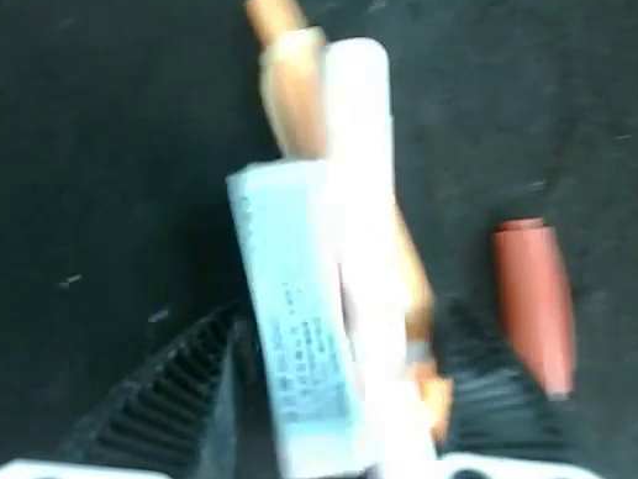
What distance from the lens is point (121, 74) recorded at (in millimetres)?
134

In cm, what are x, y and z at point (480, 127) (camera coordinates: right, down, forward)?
(4.4, -3.0, 15.0)

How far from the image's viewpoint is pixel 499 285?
15.2 centimetres

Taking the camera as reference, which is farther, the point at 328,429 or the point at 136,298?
the point at 136,298

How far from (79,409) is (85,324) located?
2.0 cm

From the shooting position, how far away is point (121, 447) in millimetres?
87

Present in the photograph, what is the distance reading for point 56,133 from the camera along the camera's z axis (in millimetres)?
131

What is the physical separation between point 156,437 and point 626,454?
14.0cm

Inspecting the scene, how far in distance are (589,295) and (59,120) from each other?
0.486 ft

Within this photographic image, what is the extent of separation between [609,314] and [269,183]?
112 mm

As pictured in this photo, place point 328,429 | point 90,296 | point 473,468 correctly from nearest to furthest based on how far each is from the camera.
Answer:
point 473,468, point 328,429, point 90,296

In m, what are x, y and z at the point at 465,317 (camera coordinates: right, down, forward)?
(0.032, 0.017, 0.120)

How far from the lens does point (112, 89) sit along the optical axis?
5.27 inches

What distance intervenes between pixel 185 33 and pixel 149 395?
87mm

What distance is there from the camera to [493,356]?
0.108 metres

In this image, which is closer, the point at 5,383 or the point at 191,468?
the point at 191,468

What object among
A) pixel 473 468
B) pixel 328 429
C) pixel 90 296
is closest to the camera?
pixel 473 468

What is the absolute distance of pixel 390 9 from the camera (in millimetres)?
143

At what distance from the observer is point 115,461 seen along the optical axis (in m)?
0.084

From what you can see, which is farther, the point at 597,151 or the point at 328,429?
the point at 597,151

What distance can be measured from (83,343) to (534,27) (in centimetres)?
14.5

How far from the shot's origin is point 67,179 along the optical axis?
0.132 m

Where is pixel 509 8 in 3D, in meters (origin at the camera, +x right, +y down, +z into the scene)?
(0.052, -0.063, 0.151)
